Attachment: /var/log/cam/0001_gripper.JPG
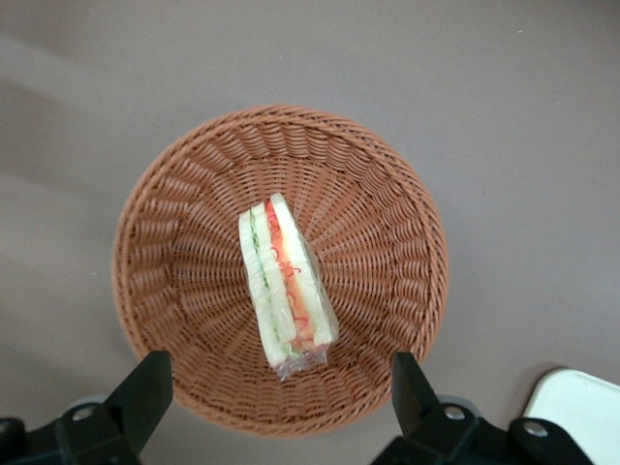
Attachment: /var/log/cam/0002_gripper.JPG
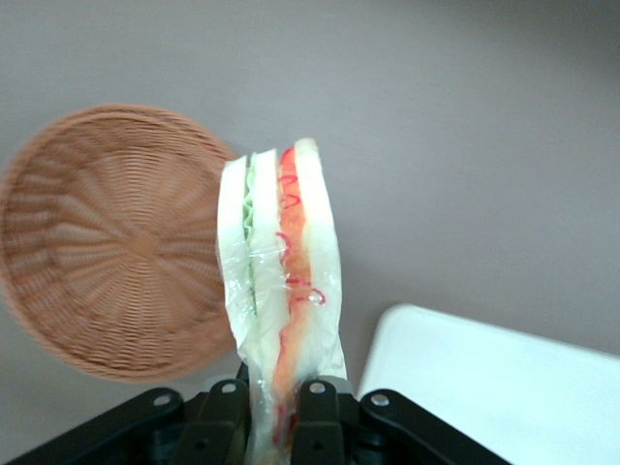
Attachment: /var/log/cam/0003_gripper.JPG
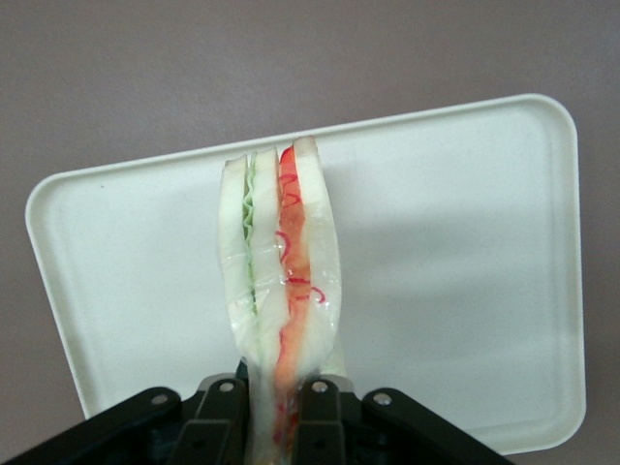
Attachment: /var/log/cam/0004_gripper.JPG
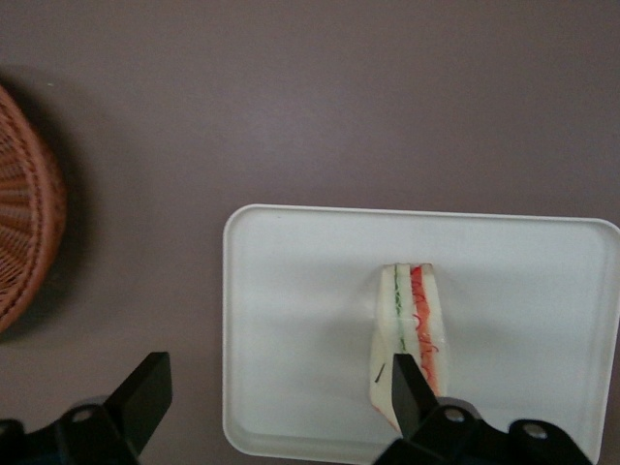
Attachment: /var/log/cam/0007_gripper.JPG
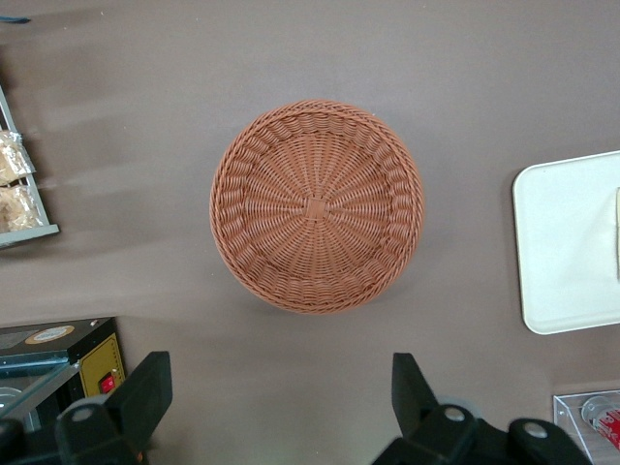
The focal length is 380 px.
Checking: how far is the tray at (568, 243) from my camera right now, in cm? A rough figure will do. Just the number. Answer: 57
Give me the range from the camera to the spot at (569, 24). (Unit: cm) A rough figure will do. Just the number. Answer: 52
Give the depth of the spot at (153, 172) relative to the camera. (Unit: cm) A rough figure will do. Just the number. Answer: 57
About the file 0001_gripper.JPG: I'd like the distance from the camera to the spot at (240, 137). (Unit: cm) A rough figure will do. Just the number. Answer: 33
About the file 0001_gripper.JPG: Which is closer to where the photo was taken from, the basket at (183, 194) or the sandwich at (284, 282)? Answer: sandwich
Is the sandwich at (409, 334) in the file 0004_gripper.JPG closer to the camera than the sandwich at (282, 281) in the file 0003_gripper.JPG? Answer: No.
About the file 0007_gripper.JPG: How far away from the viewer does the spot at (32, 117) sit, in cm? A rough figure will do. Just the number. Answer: 55
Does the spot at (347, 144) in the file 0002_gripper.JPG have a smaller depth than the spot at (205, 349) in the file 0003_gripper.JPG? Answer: No.
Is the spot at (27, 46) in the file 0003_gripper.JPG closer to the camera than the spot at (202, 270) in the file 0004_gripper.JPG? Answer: Yes.
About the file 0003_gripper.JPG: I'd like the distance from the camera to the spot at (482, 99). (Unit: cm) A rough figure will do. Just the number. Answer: 26
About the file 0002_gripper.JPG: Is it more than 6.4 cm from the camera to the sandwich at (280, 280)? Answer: Yes.
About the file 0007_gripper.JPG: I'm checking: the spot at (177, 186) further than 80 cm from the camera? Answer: No.
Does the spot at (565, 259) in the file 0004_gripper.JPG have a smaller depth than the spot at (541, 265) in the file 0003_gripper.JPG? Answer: No.
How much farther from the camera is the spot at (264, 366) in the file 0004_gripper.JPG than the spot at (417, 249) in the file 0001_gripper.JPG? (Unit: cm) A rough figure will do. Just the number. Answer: 5
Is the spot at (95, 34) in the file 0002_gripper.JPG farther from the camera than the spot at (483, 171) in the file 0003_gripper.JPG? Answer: Yes.
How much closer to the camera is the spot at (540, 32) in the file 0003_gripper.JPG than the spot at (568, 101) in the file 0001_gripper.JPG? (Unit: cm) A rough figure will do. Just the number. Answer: 12
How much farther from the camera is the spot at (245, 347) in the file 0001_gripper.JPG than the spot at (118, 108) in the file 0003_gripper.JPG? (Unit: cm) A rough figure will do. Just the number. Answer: 11
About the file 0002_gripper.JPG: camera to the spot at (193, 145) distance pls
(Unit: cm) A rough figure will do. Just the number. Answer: 39
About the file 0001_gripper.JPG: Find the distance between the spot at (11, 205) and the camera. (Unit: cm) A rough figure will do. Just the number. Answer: 37
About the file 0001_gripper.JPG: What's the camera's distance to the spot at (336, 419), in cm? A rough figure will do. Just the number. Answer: 34
